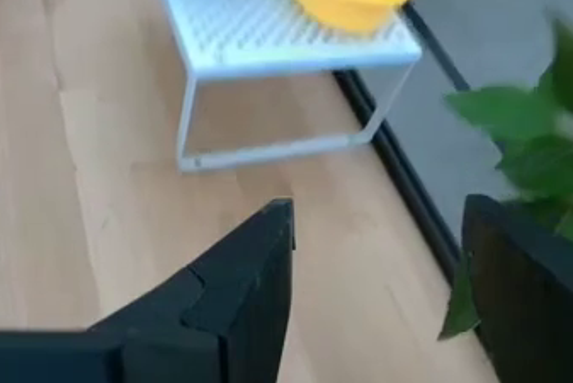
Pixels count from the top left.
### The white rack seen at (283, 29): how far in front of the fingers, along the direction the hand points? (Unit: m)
0.38 metres.

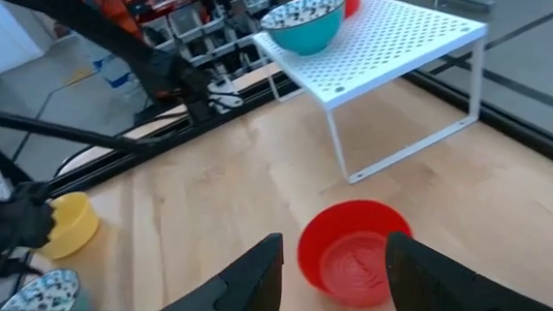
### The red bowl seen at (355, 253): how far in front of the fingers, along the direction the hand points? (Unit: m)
0.24 metres.

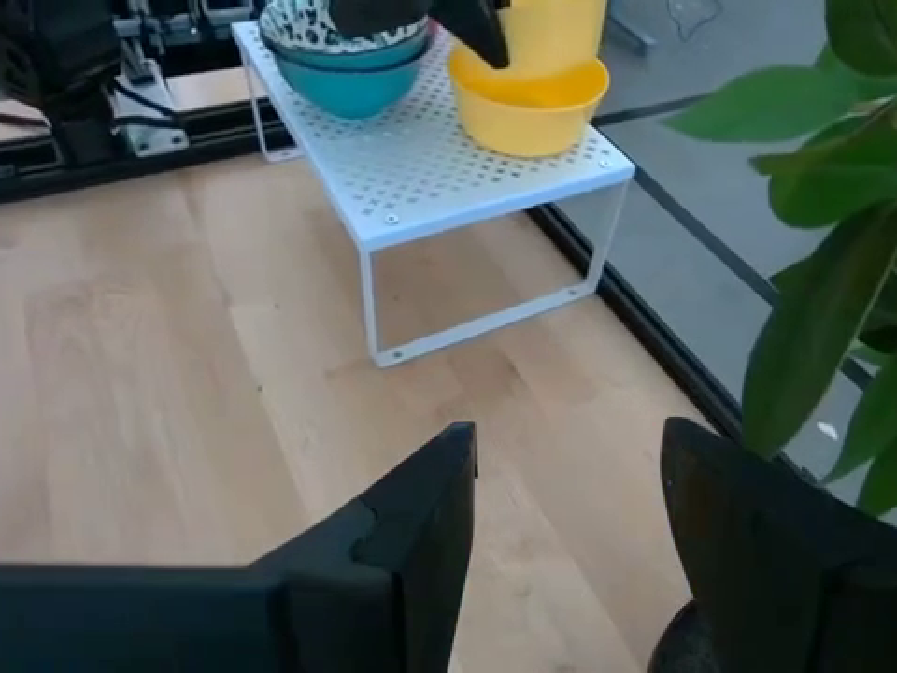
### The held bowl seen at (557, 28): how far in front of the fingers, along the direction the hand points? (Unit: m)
0.35 metres.

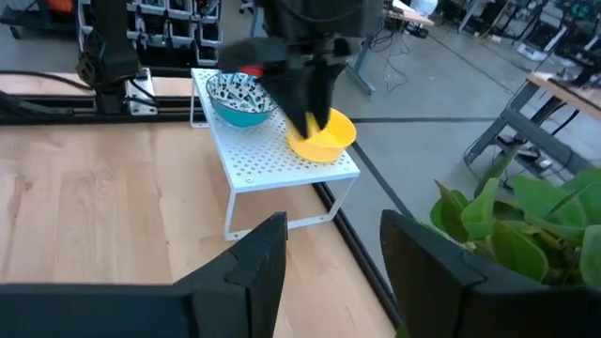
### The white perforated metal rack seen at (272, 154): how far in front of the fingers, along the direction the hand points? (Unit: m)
0.37 metres.

